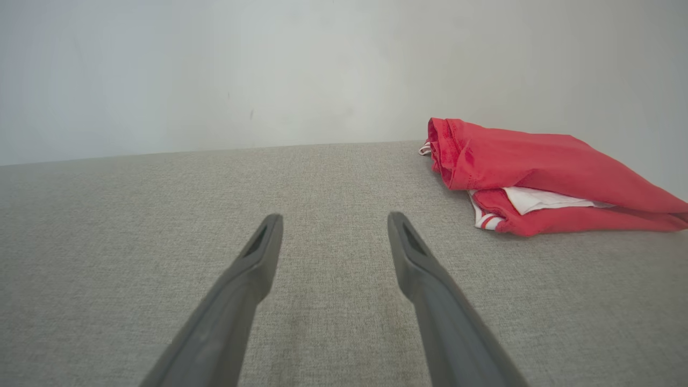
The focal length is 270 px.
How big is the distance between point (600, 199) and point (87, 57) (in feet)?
2.36

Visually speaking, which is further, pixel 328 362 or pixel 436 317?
pixel 328 362

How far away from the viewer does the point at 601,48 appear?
0.43 meters

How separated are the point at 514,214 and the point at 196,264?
233 millimetres

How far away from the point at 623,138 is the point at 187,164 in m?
0.80

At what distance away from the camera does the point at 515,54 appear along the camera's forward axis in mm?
434

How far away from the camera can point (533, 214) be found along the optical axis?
0.20 metres

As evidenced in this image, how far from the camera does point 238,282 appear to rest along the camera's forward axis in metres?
0.07

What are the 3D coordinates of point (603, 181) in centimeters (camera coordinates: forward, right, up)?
(21.2, 21.8, 2.7)

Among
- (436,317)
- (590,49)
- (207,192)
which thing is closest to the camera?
(436,317)

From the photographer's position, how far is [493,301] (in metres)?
0.16

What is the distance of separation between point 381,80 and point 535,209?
35.3 centimetres

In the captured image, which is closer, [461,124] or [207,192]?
[207,192]

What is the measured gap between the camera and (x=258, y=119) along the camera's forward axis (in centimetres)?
48.7

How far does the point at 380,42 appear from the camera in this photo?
420 mm

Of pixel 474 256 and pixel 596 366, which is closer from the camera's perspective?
pixel 596 366

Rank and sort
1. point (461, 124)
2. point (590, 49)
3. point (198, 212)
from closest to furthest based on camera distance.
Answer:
point (198, 212), point (461, 124), point (590, 49)

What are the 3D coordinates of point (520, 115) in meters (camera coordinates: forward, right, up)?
(0.495, 0.336, 0.189)

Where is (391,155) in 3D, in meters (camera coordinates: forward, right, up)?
(0.318, 0.056, 0.070)

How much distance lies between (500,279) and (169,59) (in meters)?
0.56

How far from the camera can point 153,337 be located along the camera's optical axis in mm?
138

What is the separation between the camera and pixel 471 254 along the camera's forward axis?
7.30 inches

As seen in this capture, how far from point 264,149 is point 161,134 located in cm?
31.0
